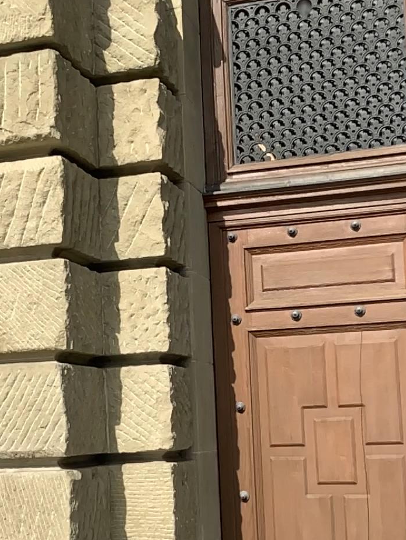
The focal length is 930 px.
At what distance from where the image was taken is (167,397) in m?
4.82

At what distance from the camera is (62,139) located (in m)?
4.79

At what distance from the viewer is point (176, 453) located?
4.87 meters

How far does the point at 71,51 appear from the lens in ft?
16.0

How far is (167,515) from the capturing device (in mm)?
4774

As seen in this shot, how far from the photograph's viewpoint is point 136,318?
4.77 m

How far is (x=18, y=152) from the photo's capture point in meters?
4.61

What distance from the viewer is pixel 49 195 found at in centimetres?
465
